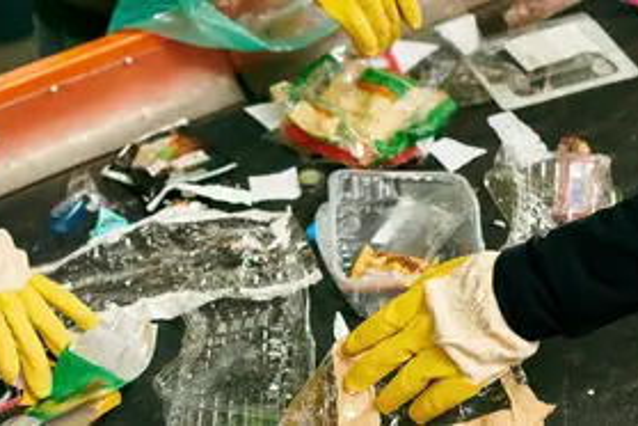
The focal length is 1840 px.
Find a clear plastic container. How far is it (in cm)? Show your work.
Pixel: (394, 225)
Edges: (319, 248), (476, 202)
Apparent span = √((476 − 319)² + (248 − 202)²) = 164 px
True span ≈ 18.4 cm
Distance from the camera = focal length × true span / apparent span = 1840 × 18.4 / 164 = 206.4 cm
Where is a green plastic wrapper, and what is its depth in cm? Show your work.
Pixel: (360, 111)
Edges: (275, 101), (447, 120)
Apparent span = √((447 − 275)² + (120 − 101)²) = 173 px
True span ≈ 20.1 cm
Distance from the camera = focal length × true span / apparent span = 1840 × 20.1 / 173 = 213.8 cm
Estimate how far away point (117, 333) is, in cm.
188.4
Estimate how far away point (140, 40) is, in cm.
219.5
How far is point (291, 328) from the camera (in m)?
1.944
